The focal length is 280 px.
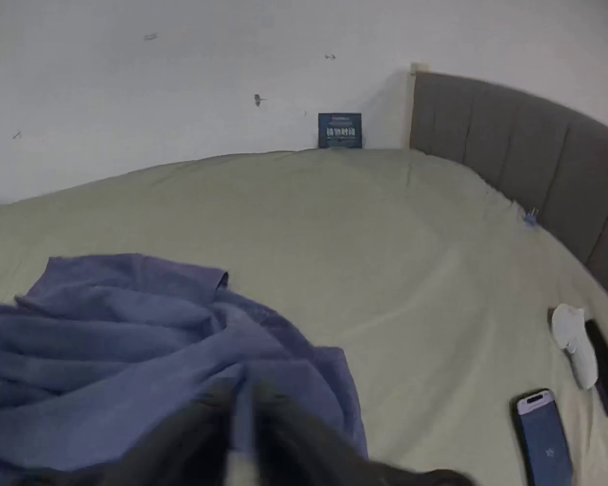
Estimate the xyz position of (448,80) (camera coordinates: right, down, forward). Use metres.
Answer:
(0.490, -0.518, 0.738)

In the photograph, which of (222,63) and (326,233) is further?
(222,63)

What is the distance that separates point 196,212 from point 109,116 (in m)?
0.64

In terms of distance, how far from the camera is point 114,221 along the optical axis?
510mm

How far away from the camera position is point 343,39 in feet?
2.77

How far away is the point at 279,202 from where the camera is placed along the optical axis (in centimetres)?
57.3

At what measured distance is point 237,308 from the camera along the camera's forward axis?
0.986 feet

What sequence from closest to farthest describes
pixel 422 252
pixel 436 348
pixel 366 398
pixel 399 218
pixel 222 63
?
pixel 366 398, pixel 436 348, pixel 422 252, pixel 399 218, pixel 222 63

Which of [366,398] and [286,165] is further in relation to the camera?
[286,165]

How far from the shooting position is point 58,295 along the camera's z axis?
0.27 metres

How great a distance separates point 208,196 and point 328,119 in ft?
2.02

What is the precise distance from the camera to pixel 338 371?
246mm

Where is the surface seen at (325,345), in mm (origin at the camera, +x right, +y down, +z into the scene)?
(27, 111, 290)

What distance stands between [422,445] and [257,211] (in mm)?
468

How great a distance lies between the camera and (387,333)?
0.31 m

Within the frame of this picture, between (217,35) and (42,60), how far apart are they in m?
0.66

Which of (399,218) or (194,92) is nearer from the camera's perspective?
(399,218)

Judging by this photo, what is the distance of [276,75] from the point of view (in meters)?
0.86

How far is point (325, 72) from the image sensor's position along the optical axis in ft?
2.95

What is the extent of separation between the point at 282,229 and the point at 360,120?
76.3 cm

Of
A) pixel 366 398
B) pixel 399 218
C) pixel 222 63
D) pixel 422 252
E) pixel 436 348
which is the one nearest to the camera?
pixel 366 398

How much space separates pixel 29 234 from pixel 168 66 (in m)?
0.69

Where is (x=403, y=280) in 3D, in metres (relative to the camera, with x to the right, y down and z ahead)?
(0.142, 0.051, 0.378)
